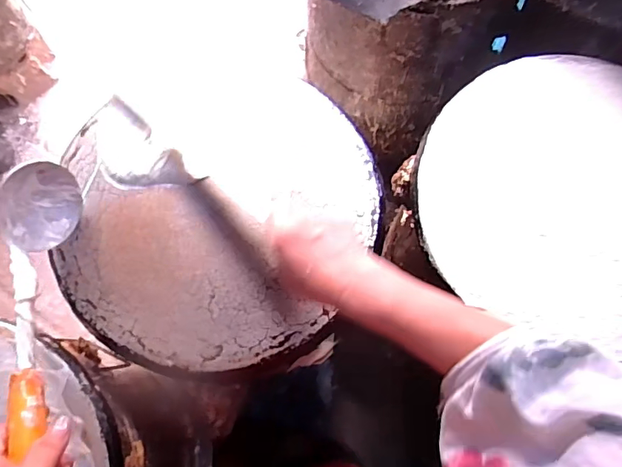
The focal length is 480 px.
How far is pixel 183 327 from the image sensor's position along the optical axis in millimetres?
497

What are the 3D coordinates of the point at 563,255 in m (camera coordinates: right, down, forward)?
(0.274, 0.025, 0.510)

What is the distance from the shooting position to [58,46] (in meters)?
1.42

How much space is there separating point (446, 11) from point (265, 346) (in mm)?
493

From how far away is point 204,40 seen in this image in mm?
1619

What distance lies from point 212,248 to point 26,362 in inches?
7.74

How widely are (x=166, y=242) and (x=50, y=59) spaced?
113.9 cm

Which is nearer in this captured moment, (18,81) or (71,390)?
(71,390)

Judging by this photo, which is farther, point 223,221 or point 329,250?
point 223,221

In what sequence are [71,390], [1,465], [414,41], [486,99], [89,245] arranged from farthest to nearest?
1. [414,41]
2. [486,99]
3. [89,245]
4. [71,390]
5. [1,465]

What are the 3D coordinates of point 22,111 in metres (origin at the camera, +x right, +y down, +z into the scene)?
(-0.772, -0.320, 1.375)

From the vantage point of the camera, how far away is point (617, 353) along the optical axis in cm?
47.5

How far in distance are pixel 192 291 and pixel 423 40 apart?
46.8 cm

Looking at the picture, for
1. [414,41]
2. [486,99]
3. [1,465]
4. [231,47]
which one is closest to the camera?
[1,465]

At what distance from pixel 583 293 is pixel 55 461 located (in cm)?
50.4

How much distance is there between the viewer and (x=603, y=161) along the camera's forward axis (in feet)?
1.80

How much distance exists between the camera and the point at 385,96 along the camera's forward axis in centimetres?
83.9

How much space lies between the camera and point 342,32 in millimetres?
759

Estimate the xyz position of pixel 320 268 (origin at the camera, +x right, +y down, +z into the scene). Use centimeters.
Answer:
(0.8, 3.1, 40.9)

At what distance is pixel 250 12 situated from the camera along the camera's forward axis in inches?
69.74

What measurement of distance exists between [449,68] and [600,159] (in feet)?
1.03

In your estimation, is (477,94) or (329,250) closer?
(329,250)

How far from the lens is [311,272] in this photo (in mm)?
410
